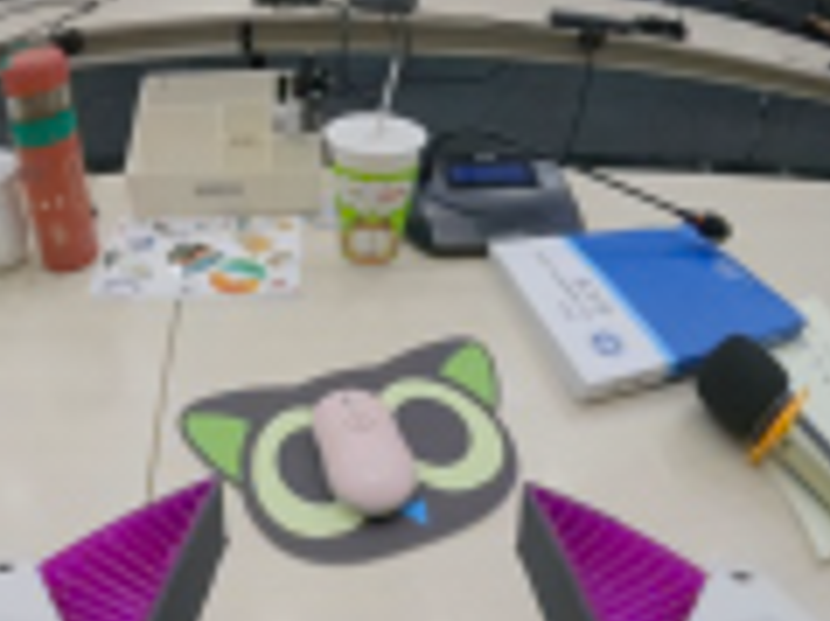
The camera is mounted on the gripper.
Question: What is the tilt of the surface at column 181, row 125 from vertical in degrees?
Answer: 39

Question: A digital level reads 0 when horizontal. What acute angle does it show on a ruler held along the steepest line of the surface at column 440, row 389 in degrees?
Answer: 1

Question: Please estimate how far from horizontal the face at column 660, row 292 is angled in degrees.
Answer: 4

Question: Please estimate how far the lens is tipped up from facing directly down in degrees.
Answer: 51

